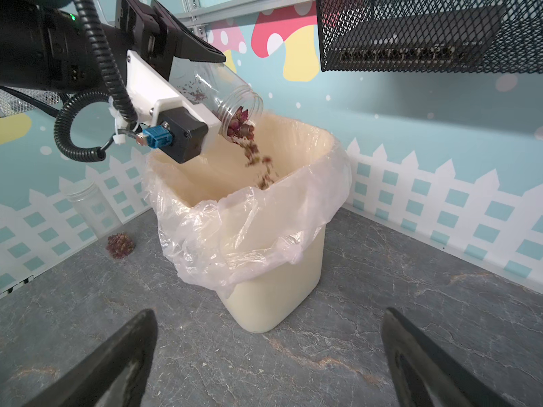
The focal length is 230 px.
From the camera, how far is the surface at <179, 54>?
212 mm

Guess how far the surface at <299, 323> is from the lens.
385 mm

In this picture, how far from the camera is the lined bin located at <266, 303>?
321 mm

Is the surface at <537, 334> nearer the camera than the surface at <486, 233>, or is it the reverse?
The surface at <537, 334>

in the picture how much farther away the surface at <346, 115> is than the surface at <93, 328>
100 mm

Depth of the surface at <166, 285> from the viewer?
472 mm

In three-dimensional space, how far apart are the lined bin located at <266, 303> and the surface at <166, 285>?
259 mm

